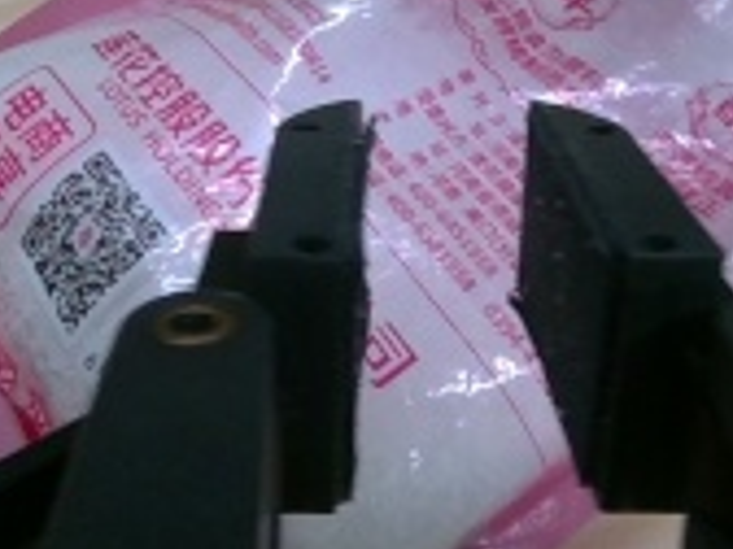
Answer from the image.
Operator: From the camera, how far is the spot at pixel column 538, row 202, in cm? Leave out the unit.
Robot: 10.3
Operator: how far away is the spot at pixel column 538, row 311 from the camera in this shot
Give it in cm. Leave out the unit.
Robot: 10.4
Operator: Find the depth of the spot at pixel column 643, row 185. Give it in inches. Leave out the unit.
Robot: 3.6
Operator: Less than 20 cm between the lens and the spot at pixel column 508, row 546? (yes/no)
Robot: Yes.
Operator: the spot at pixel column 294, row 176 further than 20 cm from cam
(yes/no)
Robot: No.
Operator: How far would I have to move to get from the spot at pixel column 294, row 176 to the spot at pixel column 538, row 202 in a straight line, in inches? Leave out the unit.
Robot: 1.1
